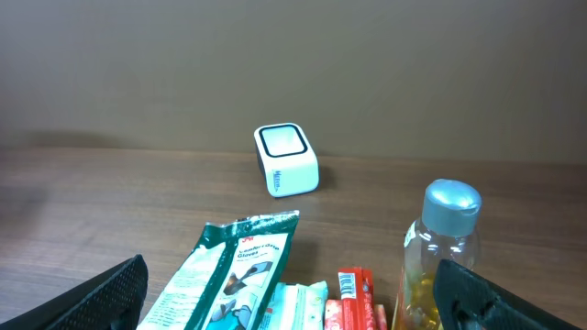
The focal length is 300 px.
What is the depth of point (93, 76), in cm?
66.1
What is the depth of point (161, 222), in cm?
44.6
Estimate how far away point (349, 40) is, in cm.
52.7
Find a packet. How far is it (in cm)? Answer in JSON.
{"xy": [215, 296], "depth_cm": 29.2}
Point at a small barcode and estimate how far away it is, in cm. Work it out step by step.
Pixel: (345, 276)
Endpoints: (346, 273), (348, 298)
Span in the image = √((348 − 346)² + (298 − 273)²) = 25 px
Actual span ≈ 2.4 cm
Depth = focal length × actual span ÷ span in the image = 300 × 2.4 ÷ 25 = 28.8 cm
